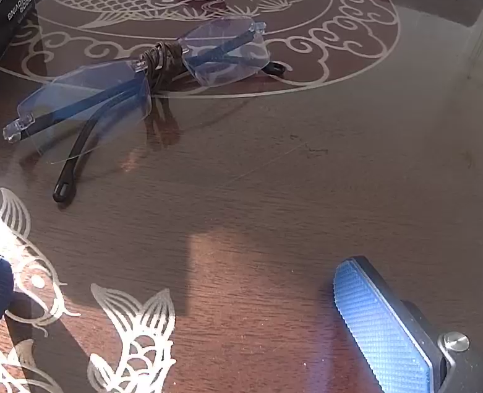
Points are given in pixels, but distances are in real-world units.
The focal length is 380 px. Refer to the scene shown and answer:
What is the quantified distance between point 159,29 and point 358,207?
14.8 cm

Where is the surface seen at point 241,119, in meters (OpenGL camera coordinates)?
(0.000, 0.033, -0.164)

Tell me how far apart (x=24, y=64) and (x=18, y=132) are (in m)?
0.07

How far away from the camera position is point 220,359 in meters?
0.10

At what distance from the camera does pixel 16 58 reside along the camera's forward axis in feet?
0.56

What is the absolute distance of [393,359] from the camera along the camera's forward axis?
8.4 cm

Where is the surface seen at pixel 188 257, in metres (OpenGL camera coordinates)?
(-0.017, -0.020, -0.123)

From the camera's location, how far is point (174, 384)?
9.8 centimetres

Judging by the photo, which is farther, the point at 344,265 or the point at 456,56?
the point at 456,56

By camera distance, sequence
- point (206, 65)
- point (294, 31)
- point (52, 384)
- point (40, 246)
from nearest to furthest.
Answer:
1. point (52, 384)
2. point (40, 246)
3. point (206, 65)
4. point (294, 31)

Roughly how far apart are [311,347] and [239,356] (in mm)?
22

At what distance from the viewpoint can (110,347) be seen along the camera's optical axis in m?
0.10

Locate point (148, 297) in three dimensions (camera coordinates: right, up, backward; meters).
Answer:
(-0.028, -0.032, -0.113)

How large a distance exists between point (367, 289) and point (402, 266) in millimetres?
40

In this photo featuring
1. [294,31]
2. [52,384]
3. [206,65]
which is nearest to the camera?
[52,384]

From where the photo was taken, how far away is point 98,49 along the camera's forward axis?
0.18 m

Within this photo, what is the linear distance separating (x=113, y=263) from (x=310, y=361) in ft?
0.23

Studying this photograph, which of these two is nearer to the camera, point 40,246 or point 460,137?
point 40,246

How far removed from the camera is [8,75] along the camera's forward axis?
0.16 m

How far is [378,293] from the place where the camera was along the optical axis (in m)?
0.10

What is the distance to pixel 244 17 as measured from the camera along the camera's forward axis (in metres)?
0.22

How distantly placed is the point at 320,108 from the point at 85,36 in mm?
136

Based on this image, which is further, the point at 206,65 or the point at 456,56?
the point at 456,56
